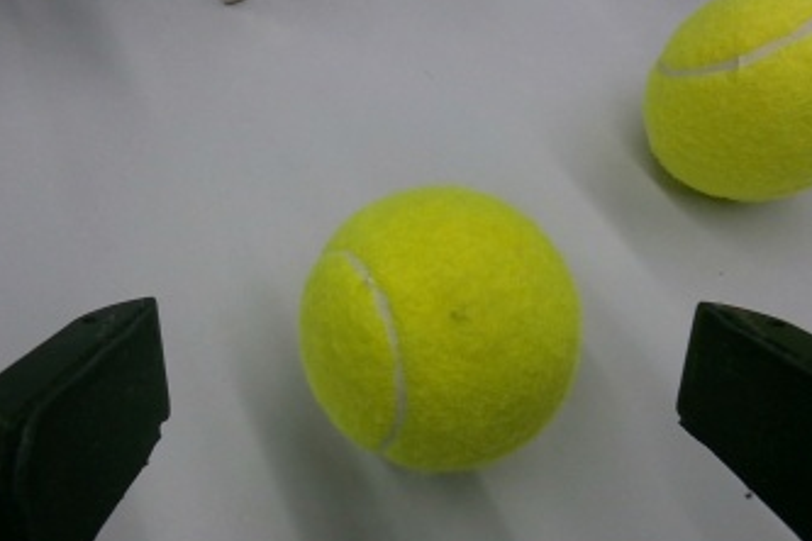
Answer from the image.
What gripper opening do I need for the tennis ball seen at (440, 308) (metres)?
0.058 metres.
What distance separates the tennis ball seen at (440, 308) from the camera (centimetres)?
9.8 centimetres.
